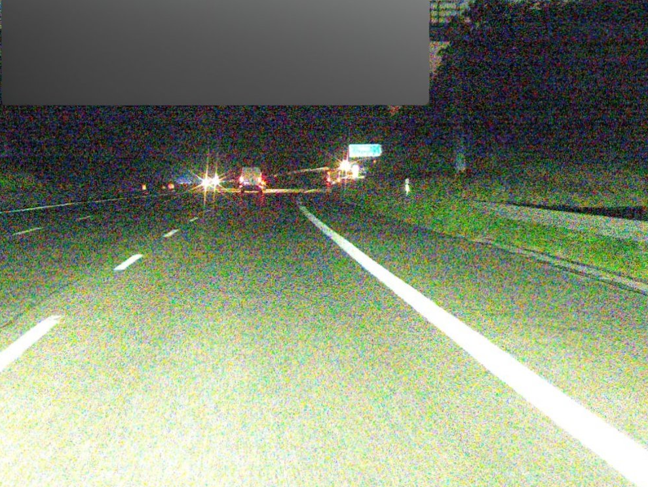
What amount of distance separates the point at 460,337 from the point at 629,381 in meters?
3.94

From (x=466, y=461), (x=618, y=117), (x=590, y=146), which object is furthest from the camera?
(x=590, y=146)

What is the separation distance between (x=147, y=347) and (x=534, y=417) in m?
5.59

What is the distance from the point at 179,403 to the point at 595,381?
11.4ft

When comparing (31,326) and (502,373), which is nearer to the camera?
(502,373)

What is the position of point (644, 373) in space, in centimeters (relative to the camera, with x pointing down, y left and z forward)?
(99, -246, 1732)

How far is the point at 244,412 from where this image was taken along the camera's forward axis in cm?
1414

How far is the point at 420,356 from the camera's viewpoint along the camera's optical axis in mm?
18580

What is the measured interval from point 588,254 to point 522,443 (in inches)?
969

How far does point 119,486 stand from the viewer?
1093 centimetres

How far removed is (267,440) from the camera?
12759mm

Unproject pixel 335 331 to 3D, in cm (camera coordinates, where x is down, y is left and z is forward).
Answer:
(82, -11, 2115)

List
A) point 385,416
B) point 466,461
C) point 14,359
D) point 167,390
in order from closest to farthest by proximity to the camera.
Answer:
point 466,461, point 385,416, point 167,390, point 14,359

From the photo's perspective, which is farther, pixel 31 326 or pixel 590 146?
pixel 590 146

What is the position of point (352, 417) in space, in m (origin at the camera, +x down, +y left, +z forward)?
(1.07, -0.17, 14.00)

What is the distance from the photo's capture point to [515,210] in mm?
50843

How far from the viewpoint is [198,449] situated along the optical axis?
12.3 m

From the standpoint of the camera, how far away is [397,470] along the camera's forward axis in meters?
11.6

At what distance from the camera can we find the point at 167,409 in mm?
14389

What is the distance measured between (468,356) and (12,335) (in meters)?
4.34

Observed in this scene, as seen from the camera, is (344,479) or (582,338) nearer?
(344,479)

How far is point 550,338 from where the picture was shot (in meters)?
20.6

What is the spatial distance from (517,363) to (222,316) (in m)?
5.93
